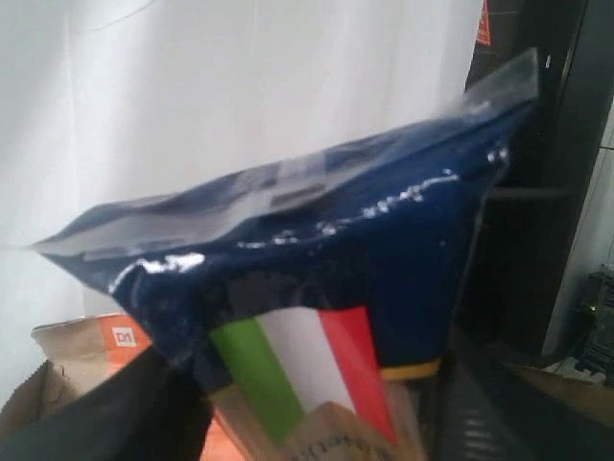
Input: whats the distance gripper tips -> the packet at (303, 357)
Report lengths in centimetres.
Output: 3.3
